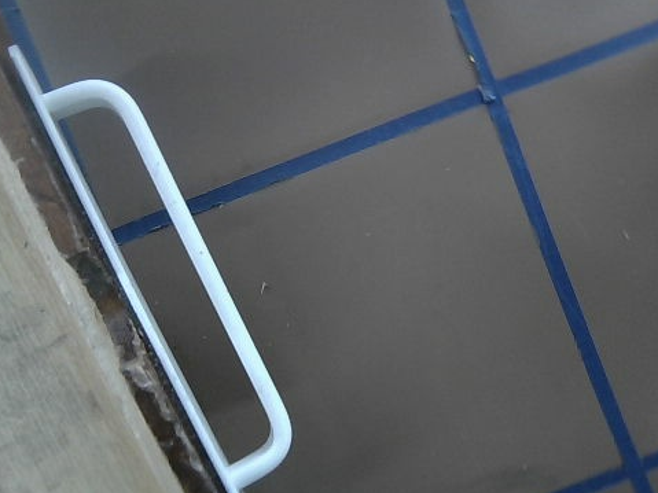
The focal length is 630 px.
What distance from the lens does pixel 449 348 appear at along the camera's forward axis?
37.3cm

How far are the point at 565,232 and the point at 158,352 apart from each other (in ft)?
0.835

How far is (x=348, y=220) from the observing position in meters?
0.372

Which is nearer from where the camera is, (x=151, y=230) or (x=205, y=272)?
(x=205, y=272)

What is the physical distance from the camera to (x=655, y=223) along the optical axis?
1.238 feet

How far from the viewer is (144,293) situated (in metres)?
0.368

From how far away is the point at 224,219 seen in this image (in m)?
0.370

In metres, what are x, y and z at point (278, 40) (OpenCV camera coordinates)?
(-0.029, -0.118, 0.371)

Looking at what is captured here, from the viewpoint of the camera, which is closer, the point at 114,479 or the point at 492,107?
the point at 114,479

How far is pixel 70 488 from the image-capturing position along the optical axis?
0.839 feet

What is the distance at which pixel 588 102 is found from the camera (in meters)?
0.376

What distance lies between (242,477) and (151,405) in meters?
0.056

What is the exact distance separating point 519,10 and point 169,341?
0.921 feet

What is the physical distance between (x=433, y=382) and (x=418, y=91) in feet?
0.560

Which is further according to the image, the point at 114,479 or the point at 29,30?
the point at 29,30

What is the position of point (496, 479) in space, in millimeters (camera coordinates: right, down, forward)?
(100, 140, 373)

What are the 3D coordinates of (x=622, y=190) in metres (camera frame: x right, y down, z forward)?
(0.174, -0.033, 0.377)

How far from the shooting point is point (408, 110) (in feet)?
1.223

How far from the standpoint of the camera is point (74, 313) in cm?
23.1

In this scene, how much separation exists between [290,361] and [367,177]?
117 mm

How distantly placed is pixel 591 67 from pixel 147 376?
310mm
